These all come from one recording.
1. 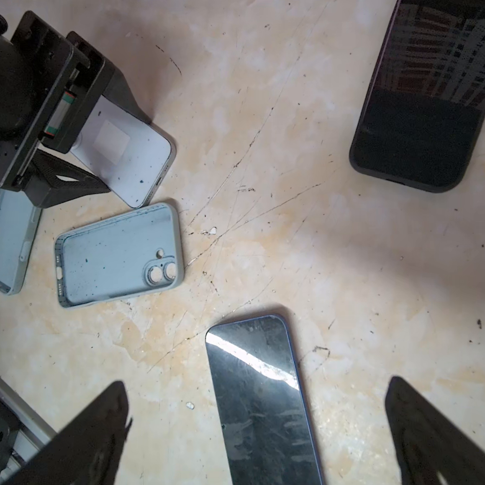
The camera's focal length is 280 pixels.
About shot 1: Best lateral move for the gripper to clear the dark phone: left.
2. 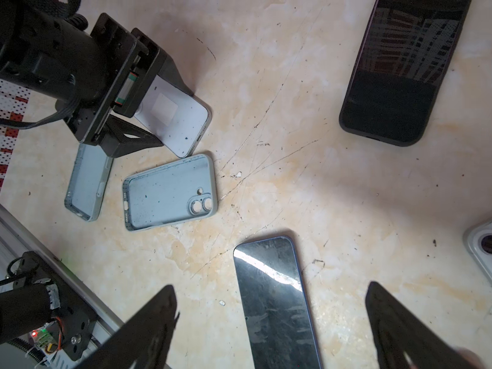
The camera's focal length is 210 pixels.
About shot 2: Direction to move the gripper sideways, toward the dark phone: right.
